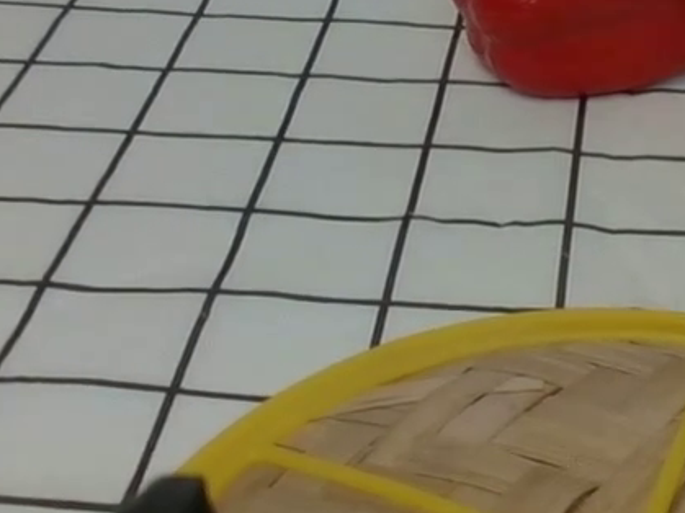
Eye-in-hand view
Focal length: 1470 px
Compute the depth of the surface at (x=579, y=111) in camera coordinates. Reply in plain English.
Looking through the camera, the surface at (x=579, y=111) is about 47 centimetres away.
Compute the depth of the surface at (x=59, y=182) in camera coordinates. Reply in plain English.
Looking through the camera, the surface at (x=59, y=182) is about 46 centimetres away.
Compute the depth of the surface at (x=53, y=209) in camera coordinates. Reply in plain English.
Looking through the camera, the surface at (x=53, y=209) is about 45 centimetres away.
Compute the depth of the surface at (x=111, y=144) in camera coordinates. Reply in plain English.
Looking through the camera, the surface at (x=111, y=144) is about 47 centimetres away.
